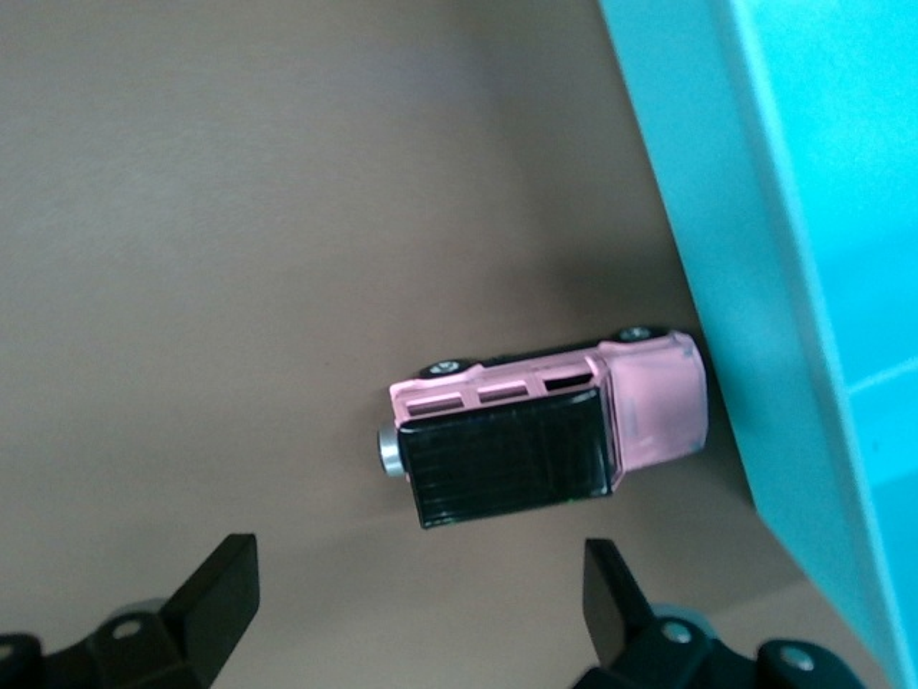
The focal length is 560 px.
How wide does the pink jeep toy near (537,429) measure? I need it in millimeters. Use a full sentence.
Measured across, the pink jeep toy near (537,429) comes to 51 millimeters.

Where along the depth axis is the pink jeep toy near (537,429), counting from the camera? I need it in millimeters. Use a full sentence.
The distance between the lens and the pink jeep toy near (537,429) is 178 millimeters.

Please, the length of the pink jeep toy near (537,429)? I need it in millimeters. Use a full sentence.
The real-world length of the pink jeep toy near (537,429) comes to approximately 114 millimeters.

